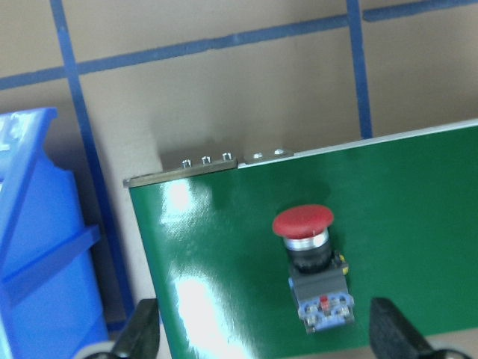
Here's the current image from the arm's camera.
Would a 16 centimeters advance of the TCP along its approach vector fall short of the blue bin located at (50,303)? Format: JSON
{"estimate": false}
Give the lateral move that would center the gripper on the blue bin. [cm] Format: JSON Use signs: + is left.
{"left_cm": 14.7}
